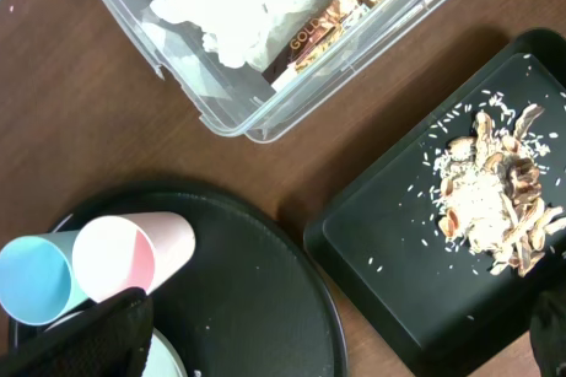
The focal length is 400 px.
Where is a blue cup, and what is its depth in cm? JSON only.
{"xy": [36, 284], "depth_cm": 35.4}
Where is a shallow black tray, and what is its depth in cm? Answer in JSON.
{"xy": [447, 311], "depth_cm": 36.8}
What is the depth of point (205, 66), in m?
0.358
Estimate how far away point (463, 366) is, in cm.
33.9
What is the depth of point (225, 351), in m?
0.401
